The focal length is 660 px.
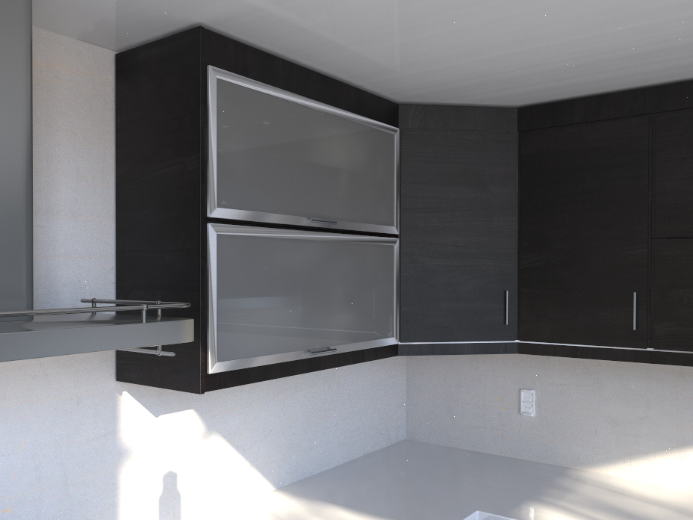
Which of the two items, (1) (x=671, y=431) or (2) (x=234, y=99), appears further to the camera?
(1) (x=671, y=431)

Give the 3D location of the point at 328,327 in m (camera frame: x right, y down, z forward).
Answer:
(-0.06, 0.21, 2.04)

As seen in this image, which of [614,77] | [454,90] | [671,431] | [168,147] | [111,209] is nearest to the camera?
[168,147]

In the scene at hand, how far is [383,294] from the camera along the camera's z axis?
90.2 inches

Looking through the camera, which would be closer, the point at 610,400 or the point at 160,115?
the point at 160,115

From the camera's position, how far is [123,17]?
1.61 m

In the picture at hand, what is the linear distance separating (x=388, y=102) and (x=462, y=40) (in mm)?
581

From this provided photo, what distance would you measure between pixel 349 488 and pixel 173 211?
1.25m

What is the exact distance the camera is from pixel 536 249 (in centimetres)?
241

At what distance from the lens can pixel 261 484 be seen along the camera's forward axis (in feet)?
7.56

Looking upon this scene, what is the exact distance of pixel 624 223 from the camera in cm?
223

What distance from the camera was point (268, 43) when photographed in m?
1.80

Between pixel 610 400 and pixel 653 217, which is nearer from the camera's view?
pixel 653 217

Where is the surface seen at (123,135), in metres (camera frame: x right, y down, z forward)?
(-0.61, -0.34, 1.82)

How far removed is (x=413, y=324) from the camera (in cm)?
238

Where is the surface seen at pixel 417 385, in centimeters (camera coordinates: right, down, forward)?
(33, 58, 306)

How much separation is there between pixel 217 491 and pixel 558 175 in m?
1.59

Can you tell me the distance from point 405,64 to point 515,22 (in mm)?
405

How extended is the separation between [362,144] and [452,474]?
131 centimetres

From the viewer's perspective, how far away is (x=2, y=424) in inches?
62.1

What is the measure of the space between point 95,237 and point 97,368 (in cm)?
36

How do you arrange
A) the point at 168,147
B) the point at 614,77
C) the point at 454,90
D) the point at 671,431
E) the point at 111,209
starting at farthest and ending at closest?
the point at 671,431, the point at 454,90, the point at 614,77, the point at 111,209, the point at 168,147

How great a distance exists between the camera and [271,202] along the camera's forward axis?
72.3 inches
